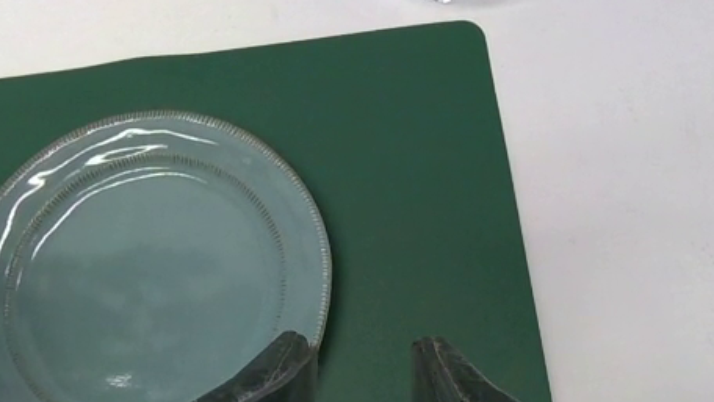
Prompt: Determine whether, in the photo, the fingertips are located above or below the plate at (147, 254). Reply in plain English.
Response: The fingertips appear below the plate at (147, 254) in the photo.

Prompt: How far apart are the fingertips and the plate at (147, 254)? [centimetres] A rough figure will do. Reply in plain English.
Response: Straight-line range from the fingertips to the plate: 26 cm.

